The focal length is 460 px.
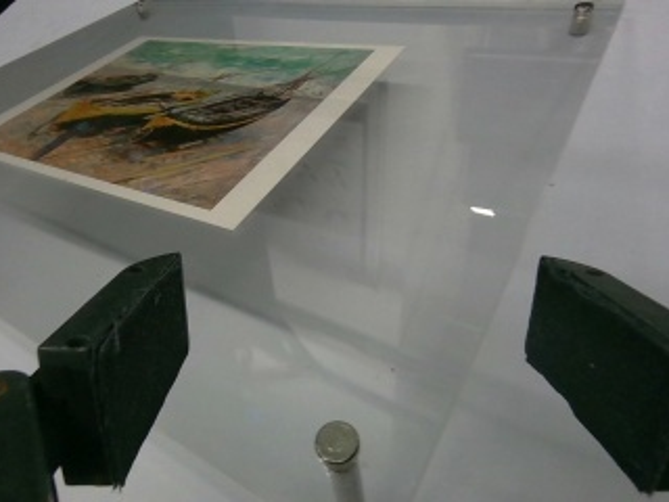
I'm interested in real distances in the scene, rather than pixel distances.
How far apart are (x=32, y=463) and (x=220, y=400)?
11.7 centimetres

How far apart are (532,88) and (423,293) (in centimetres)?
10.8

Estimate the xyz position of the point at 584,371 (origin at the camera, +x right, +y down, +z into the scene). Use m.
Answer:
(0.044, 0.021, 0.081)

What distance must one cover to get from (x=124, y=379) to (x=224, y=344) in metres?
0.105

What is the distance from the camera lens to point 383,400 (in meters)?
0.146

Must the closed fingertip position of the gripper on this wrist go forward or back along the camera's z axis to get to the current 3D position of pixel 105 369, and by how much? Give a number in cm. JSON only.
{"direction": "back", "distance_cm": 4.9}

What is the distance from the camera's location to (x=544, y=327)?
91 mm

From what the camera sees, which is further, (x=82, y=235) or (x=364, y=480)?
(x=82, y=235)

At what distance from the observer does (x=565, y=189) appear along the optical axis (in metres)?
0.169

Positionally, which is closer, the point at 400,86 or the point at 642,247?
the point at 642,247

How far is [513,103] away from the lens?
19.8 centimetres

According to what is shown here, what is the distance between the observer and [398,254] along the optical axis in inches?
6.84

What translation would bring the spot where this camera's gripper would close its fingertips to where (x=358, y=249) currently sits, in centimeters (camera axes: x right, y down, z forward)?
(0.5, -0.7, 6.7)

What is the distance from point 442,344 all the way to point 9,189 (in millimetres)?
274

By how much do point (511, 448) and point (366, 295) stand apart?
0.218 feet

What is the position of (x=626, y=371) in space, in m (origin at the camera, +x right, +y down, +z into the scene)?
(0.046, 0.019, 0.073)

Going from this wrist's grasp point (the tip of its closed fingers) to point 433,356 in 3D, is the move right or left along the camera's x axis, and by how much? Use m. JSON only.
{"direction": "right", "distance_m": 0.028}

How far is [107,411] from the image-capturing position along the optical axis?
0.064m

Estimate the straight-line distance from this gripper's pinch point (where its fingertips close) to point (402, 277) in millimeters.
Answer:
59

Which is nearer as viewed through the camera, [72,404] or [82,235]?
[72,404]

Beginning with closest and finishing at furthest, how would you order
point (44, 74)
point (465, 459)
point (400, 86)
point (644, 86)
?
1. point (465, 459)
2. point (644, 86)
3. point (400, 86)
4. point (44, 74)

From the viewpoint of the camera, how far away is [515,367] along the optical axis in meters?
0.141

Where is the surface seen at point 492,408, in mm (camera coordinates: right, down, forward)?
(47, 47, 137)

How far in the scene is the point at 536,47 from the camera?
0.697 ft

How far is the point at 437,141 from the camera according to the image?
19.8 cm

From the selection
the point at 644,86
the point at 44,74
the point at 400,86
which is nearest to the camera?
the point at 644,86
